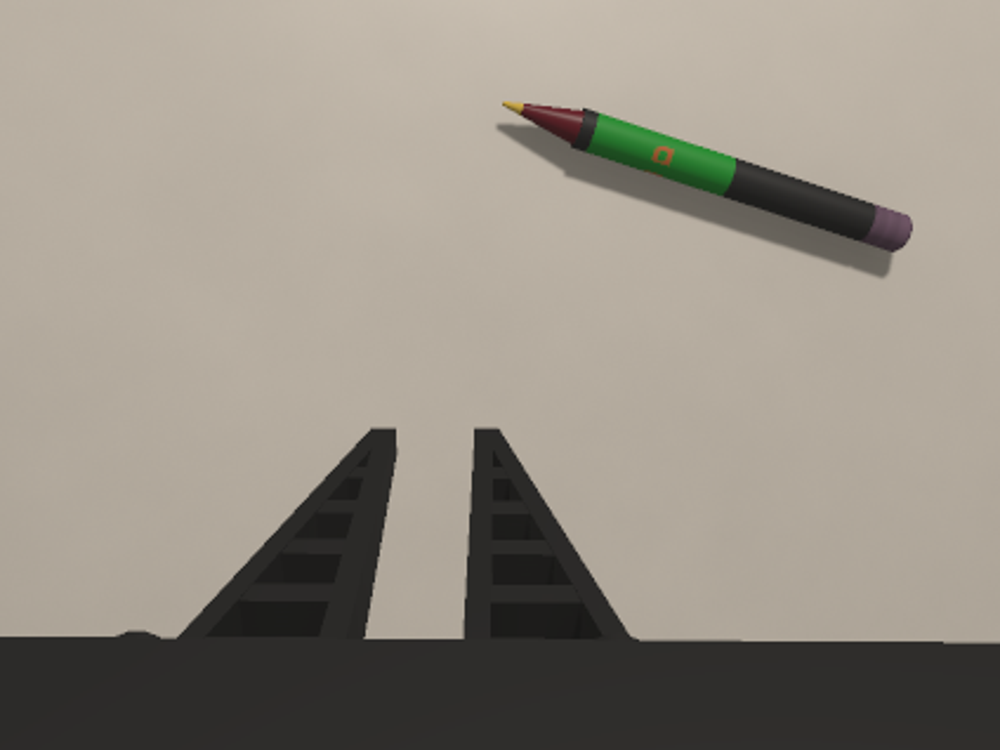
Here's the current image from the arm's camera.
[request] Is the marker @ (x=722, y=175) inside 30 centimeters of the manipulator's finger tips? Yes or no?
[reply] Yes
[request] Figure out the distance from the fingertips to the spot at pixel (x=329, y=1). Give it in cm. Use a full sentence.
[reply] Right now, the spot at pixel (x=329, y=1) is 16.4 centimeters from the gripper tips.
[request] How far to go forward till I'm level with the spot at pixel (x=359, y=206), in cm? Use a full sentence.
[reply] The forward offset of the spot at pixel (x=359, y=206) from the gripper's fingertips along the tool axis is 12.8 centimeters.
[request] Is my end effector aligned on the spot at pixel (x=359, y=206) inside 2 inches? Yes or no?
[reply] Yes
